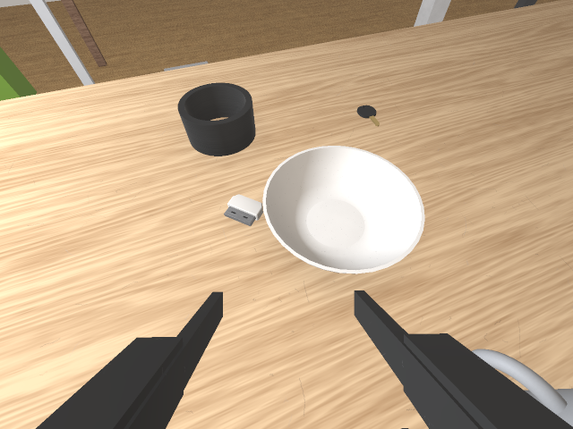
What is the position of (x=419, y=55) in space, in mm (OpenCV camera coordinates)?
(254, -304, 502)

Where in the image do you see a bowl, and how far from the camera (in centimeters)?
(343, 209), 28.9 centimeters

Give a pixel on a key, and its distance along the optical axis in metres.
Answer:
(368,113), 0.390 metres

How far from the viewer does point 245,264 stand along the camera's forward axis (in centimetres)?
25.6

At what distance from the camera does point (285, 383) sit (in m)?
0.200

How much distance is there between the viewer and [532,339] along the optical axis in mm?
218

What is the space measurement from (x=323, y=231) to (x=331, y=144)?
0.142 meters

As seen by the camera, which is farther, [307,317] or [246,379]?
[307,317]

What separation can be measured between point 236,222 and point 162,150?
0.160 m

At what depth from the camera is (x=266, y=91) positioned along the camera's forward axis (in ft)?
1.413

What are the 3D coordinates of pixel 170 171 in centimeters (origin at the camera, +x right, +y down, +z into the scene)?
(-14.4, -5.4, 32.7)

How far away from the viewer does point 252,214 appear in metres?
0.277

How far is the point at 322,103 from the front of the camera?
0.412 m

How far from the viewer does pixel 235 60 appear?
0.492 metres

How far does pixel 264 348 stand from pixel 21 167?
0.376 meters

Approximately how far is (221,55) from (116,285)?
102.65 inches

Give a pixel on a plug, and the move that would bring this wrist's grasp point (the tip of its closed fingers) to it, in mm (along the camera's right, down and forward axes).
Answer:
(243, 209), offset (-47, -57, 126)

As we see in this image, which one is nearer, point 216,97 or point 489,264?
point 489,264

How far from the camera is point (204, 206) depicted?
0.296 meters

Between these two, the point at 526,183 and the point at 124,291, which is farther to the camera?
the point at 526,183
